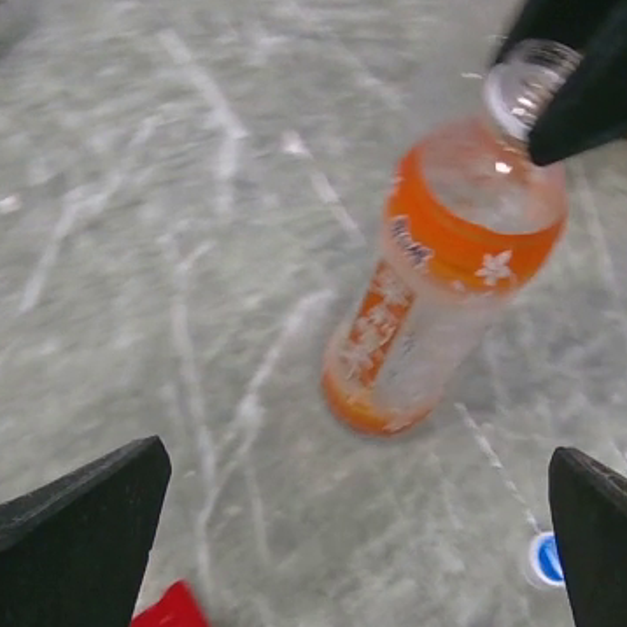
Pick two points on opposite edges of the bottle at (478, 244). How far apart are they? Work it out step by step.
Real size ≈ 5.9 cm
Edge pixels: (386, 209), (538, 268)
Size in pixels = √((538 − 386)² + (268 − 209)²) = 163 px
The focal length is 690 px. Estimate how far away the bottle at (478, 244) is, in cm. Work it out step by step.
Depth = focal length × real size ÷ size in pixels = 690 × 5.9 ÷ 163 = 25.0 cm
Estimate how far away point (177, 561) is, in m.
0.335
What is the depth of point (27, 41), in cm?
43.3
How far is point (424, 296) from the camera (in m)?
0.265
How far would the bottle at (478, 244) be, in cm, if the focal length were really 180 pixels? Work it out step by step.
Depth = focal length × real size ÷ size in pixels = 180 × 5.9 ÷ 163 = 6.5 cm
